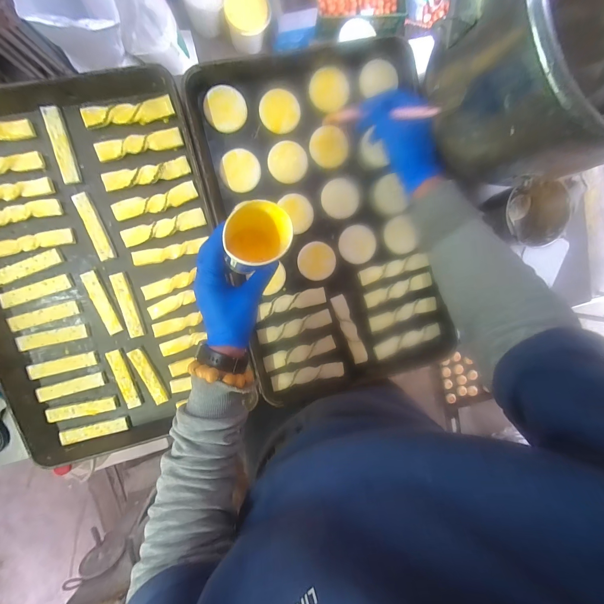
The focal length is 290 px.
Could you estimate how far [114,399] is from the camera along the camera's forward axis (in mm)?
527

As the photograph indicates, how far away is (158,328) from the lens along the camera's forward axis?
517 millimetres

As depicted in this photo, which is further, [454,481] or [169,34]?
[169,34]

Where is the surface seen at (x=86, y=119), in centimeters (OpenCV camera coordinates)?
(-35.2, -29.8, 47.1)

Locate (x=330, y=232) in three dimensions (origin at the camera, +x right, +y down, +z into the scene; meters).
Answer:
(0.055, -0.132, 0.554)

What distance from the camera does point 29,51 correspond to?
152.4 centimetres

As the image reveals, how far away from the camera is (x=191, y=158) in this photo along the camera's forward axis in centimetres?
47.4

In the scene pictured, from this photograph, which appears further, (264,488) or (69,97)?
(69,97)

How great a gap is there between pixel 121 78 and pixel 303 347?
1.751 ft

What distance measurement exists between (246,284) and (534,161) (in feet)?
1.36

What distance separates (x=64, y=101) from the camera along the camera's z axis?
1.509ft

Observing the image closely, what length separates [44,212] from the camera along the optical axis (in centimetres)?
48.0

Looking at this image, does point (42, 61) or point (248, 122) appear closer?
point (248, 122)

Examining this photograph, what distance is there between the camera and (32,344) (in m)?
0.49

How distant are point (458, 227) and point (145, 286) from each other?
19.77 inches

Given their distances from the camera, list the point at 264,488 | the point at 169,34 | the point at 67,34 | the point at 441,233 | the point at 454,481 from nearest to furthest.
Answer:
the point at 454,481, the point at 264,488, the point at 441,233, the point at 67,34, the point at 169,34

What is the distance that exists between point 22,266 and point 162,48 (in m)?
1.77

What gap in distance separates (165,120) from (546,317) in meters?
0.63

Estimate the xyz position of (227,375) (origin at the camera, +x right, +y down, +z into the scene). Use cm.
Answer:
(-8.5, 8.4, 32.9)

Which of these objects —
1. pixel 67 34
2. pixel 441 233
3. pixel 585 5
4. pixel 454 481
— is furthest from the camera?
pixel 67 34

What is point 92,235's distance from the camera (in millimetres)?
493

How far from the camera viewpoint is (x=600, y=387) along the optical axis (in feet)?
0.79

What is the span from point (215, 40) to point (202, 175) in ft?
6.13
